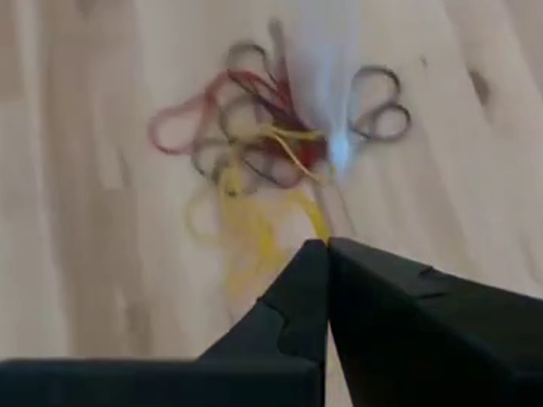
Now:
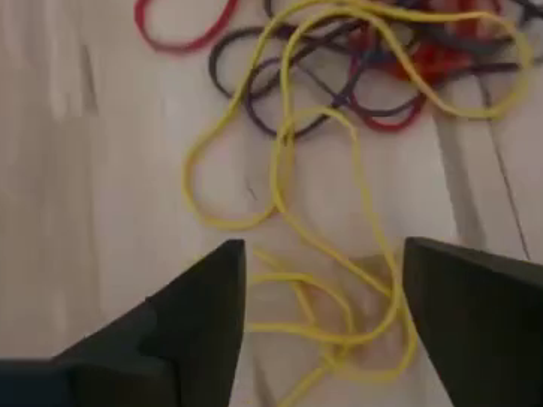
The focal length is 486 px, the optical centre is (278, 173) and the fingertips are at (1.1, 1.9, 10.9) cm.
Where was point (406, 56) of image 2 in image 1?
[292, 153]
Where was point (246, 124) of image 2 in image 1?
[215, 189]
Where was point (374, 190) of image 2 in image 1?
[283, 218]
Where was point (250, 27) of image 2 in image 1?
[213, 138]
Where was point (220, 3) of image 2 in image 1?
[196, 125]
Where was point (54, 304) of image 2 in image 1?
[115, 290]
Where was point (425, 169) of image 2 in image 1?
[307, 206]
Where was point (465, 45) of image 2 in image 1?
[320, 147]
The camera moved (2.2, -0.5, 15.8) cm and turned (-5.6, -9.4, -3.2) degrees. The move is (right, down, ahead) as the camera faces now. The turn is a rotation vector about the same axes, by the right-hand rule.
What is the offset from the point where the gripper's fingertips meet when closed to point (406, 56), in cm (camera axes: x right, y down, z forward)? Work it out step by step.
Same point in image 1: (292, 153)
Lens distortion: small
With the camera's turn undone = (292, 153) rotated by (5.6, 9.4, 3.2) degrees = (376, 107)
Disparity in y = 107 - 56 = 51 px
Pixels from centre = 107 - 173 = -66 px
Depth = (focal length · move down - pixels from centre · move ahead) / disparity = (486 · (-0.5) - (-66) · 15.8) / 51 = (-243 - (-1042.8)) / 51 = 799.8 / 51 = 15.7 cm
Right of the camera = (x - centre x) · depth / focal length = (406 - 278) · 15.7 / 486 = 4.1 cm
Down from the camera = (y - centre y) · depth / focal length = (56 - 173) · 15.7 / 486 = -3.8 cm
Offset = (right, down, depth) - fingertips = (4.1, -3.8, 15.7) - (1.1, 1.9, 10.9) = (3.0, -5.7, 4.8) cm
Between the fingers? no
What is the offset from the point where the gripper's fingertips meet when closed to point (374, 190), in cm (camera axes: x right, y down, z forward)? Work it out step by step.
Same point in image 1: (283, 218)
Lens distortion: small, but the parallax is too slight for a reliable depth
Depth ≈ 15.8 cm
Right of the camera = (x - centre x) · depth / focal length = (374 - 278) · 15.8 / 486 = 3.1 cm
Down from the camera = (y - centre y) · depth / focal length = (190 - 173) · 15.8 / 486 = 0.6 cm
Offset = (right, down, depth) - fingertips = (3.1, 0.6, 15.8) - (1.1, 1.9, 10.9) = (2.0, -1.3, 4.9) cm
Between the fingers? no
